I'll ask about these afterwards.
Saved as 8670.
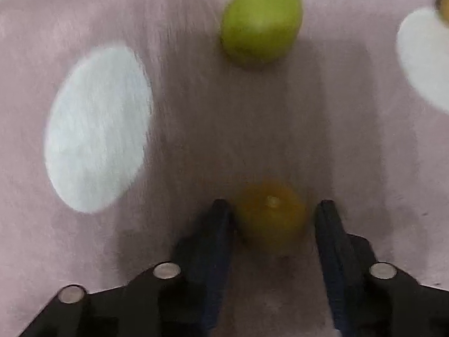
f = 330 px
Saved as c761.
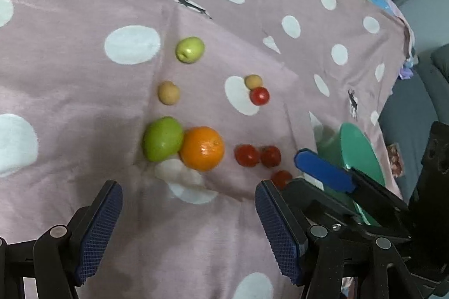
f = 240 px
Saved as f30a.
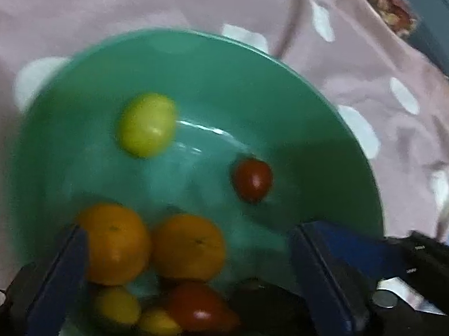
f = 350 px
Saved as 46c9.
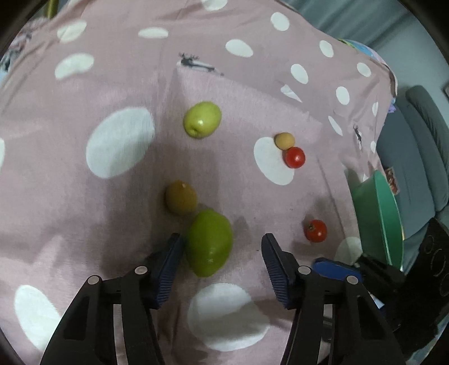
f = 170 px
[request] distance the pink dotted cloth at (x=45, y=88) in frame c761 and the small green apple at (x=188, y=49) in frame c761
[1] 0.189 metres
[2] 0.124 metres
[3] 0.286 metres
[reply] [1]
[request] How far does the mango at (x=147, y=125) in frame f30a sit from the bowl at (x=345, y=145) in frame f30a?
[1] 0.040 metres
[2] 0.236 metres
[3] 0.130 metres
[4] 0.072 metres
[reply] [3]
